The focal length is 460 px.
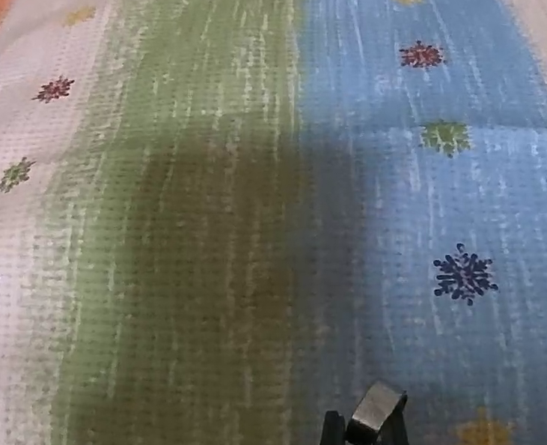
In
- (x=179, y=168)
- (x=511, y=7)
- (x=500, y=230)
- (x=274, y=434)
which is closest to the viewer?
(x=274, y=434)

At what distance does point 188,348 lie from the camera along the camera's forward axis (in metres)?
0.143

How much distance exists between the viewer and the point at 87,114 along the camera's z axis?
8.01 inches

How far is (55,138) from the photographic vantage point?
0.198m

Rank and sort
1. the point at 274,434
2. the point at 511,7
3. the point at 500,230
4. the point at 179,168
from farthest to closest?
1. the point at 511,7
2. the point at 179,168
3. the point at 500,230
4. the point at 274,434

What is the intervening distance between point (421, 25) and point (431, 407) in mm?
185

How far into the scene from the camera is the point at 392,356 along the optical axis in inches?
5.34

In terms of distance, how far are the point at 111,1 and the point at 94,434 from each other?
0.242 m

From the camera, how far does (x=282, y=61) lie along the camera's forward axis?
0.676 ft

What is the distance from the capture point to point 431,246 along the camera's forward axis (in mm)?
153

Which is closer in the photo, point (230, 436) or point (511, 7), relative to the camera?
point (230, 436)

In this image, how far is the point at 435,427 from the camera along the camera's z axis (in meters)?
0.123

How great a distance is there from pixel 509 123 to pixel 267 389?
146mm

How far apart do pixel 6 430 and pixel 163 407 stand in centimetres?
6.4

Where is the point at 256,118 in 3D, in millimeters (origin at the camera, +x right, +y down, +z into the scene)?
(-8, -43, 190)

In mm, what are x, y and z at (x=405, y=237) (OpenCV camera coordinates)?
(46, 5, 156)

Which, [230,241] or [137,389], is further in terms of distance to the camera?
[230,241]

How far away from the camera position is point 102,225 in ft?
0.556

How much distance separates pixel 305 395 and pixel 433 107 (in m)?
0.129

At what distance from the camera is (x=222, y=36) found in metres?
0.220

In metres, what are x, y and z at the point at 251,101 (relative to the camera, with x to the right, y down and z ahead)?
(-0.011, -0.052, 0.195)

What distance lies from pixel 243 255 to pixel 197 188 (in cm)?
3.5

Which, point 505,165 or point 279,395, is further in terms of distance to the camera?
point 505,165
